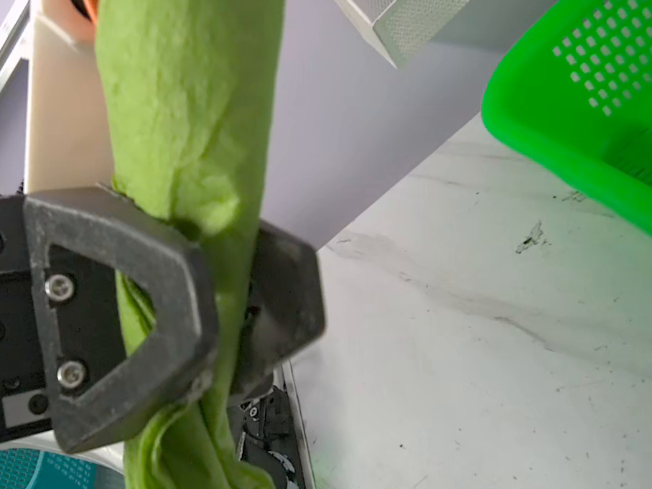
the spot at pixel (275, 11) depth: 84 mm
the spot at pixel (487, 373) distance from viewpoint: 387 mm
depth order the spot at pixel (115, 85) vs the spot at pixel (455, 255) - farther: the spot at pixel (455, 255)
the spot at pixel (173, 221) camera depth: 89 mm
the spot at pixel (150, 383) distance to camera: 83 mm
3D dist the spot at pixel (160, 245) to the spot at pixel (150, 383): 25 mm
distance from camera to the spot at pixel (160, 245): 76 mm
